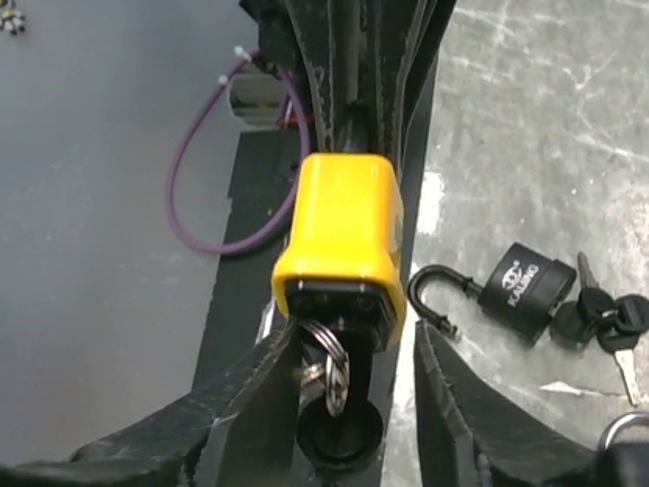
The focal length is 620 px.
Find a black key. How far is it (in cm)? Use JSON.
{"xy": [637, 314], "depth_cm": 41.1}
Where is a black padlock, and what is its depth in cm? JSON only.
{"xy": [529, 284], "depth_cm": 41.7}
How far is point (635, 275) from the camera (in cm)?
43.0
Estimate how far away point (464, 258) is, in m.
0.464
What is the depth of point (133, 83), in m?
0.601
